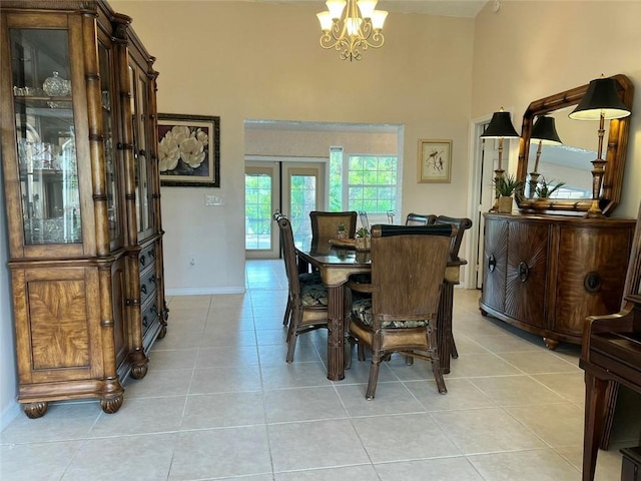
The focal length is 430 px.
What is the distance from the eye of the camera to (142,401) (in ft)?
8.26

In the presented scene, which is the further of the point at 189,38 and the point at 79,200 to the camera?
the point at 189,38

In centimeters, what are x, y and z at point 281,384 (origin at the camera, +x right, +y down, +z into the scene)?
(-25, 92, 276)

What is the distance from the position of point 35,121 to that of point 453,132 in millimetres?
4518

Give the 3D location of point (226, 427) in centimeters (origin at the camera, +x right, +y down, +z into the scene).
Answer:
(-48, 97, 224)

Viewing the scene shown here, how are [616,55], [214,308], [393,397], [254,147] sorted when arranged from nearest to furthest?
[393,397] < [616,55] < [214,308] < [254,147]

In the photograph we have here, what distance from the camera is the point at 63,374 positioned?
229 centimetres

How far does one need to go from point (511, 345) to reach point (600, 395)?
1.91 metres

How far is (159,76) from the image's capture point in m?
4.78

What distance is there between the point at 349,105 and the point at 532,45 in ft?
6.49

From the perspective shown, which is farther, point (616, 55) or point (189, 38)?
point (189, 38)

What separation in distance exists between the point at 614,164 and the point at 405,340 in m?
2.17

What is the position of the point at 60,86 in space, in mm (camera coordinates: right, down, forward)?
(-1322, -782, 2207)

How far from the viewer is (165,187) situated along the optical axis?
4.95 metres

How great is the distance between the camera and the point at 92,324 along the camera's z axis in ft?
7.53

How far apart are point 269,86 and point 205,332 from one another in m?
2.87

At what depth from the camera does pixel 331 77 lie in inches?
200

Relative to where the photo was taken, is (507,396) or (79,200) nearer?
(79,200)

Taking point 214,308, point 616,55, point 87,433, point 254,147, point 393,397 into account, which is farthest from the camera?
point 254,147

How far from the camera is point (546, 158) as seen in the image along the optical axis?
4.04 m

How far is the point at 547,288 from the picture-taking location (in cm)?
340

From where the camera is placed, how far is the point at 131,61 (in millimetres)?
2781

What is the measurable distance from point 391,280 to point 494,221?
6.49 ft
